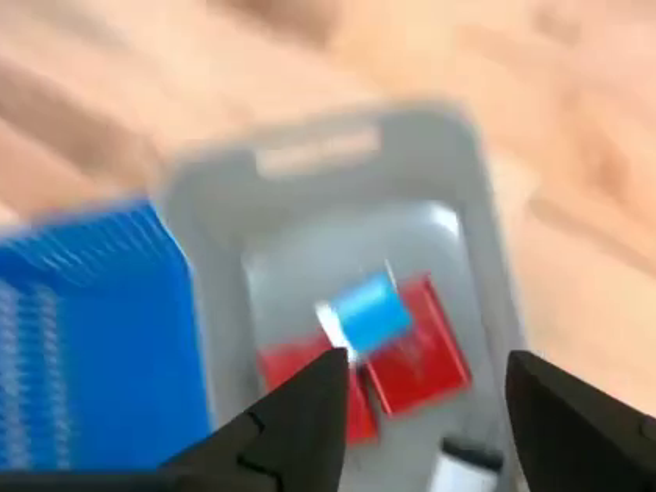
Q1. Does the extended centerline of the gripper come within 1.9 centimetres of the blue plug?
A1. nope

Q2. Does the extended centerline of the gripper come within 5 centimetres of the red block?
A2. nope

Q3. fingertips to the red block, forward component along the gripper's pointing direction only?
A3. ~11.6 centimetres

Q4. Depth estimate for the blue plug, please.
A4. ~21.7 centimetres

